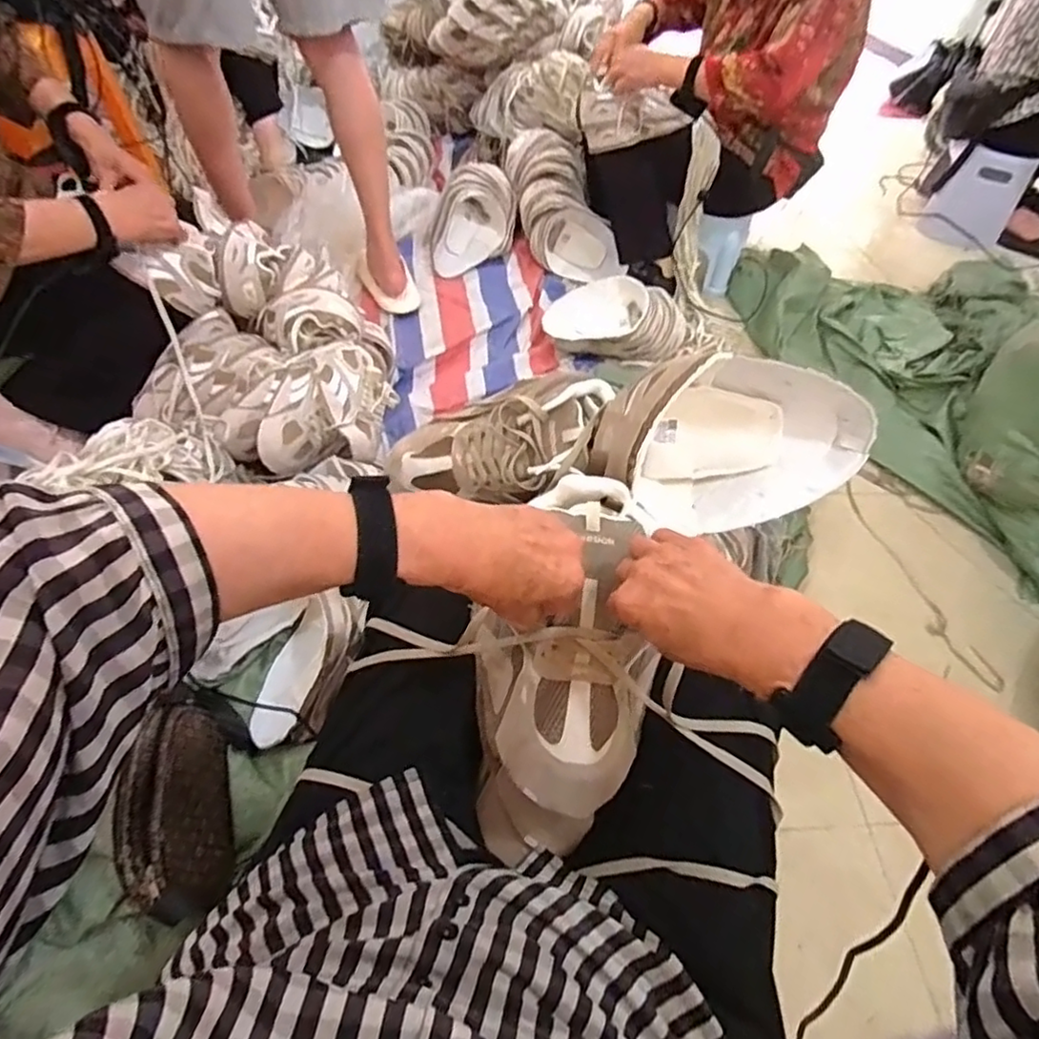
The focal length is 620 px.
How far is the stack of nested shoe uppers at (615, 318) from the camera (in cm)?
142.4
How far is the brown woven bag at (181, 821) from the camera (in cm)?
74.6
